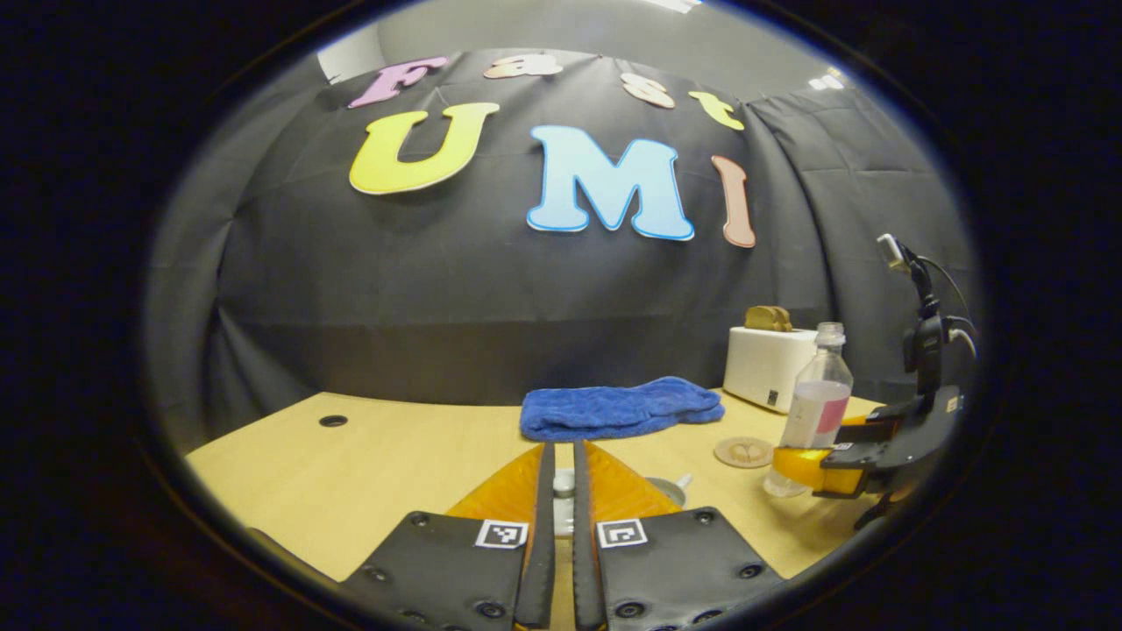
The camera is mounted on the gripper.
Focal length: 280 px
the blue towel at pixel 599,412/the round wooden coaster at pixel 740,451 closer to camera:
round wooden coaster
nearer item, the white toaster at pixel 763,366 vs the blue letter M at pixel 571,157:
white toaster
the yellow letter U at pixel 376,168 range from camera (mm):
429
